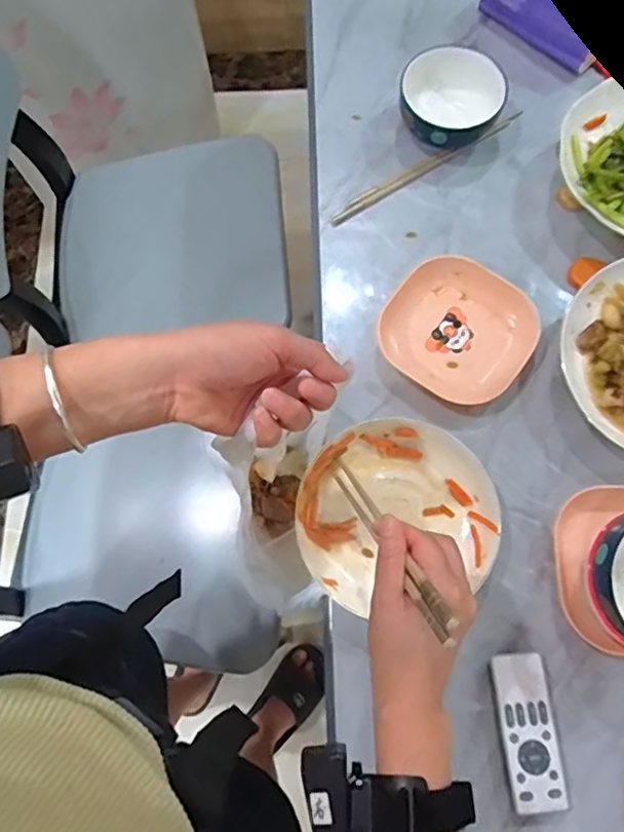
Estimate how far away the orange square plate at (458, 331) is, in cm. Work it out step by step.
Edges: (396, 289), (521, 372)
Real span across the line of sight ≈ 15.0 cm
Span in pixels = sqrt((521 - 396)^2 + (372 - 289)^2) = 150 px
Focal length ≈ 590 px
Depth = focal length * real span / span in pixels = 590 * 15.0 / 150 = 59.0 cm
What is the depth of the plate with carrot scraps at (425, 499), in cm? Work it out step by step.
Edges: (295, 518), (501, 518)
Real span across the line of sight ≈ 18.6 cm
Span in pixels = 501 - 295 = 206 px
Depth = focal length * real span / span in pixels = 590 * 18.6 / 206 = 53.3 cm
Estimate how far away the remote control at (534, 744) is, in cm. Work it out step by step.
Edges: (515, 653), (542, 814)
Real span across the line of sight ≈ 13.6 cm
Span in pixels = sqrt((542 - 515)^2 + (814 - 653)^2) = 163 px
Depth = focal length * real span / span in pixels = 590 * 13.6 / 163 = 49.2 cm
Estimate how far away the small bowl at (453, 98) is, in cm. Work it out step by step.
Edges: (399, 96), (507, 96)
Real span across the line of sight ≈ 11.9 cm
Span in pixels = 507 - 399 = 108 px
Depth = focal length * real span / span in pixels = 590 * 11.9 / 108 = 65.0 cm
